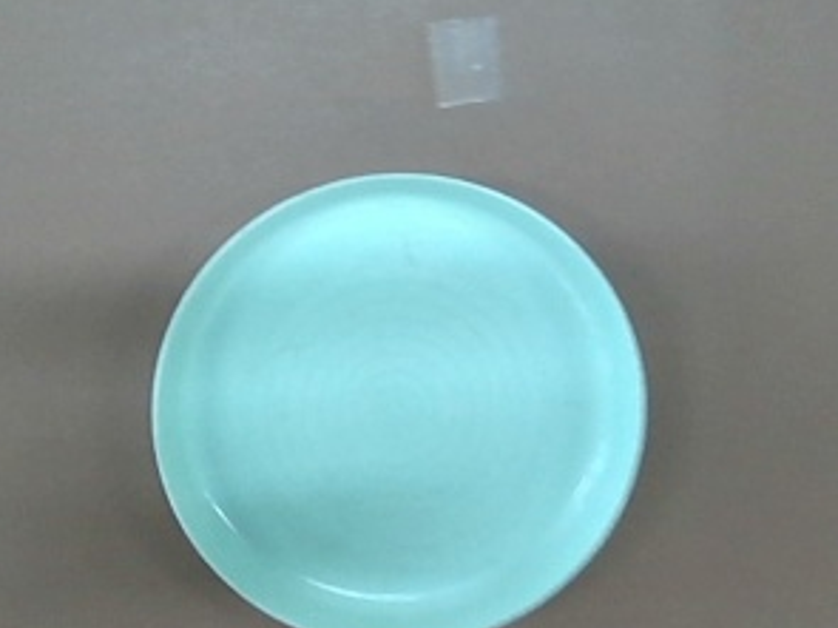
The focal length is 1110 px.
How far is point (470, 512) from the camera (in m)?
0.438
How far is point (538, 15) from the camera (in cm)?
39.4
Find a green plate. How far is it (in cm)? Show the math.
Location: (404, 379)
Edge pixels: (154, 410), (643, 410)
Apparent span = 643 - 154 = 489 px
Real span ≈ 18.5 cm
Depth = focal length × real span / apparent span = 1110 × 18.5 / 489 = 42.0 cm
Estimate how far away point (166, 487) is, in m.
0.420
